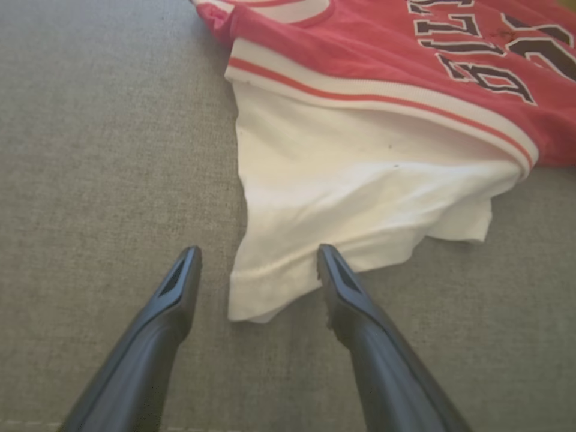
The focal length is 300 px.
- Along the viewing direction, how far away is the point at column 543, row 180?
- It's about 16.4 cm away.
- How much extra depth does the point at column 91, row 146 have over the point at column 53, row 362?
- 2.6 cm farther.
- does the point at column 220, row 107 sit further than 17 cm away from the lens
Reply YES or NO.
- NO
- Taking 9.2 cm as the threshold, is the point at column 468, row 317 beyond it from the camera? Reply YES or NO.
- YES
